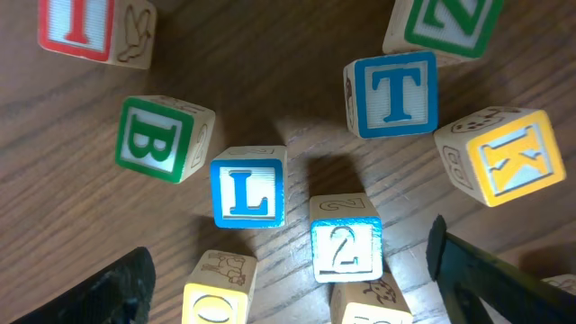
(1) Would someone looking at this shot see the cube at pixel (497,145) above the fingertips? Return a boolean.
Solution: true
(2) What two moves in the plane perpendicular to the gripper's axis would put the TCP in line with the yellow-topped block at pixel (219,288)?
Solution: left: 3.0 cm / down: 3.6 cm
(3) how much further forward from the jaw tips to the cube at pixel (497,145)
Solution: 3.2 cm
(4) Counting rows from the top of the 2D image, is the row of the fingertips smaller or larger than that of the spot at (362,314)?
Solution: smaller
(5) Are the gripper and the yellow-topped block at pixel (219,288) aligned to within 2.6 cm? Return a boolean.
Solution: false
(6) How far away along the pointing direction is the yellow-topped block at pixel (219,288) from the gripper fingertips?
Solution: 2.3 cm
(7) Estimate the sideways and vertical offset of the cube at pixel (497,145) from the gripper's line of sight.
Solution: right: 8.1 cm / up: 3.1 cm
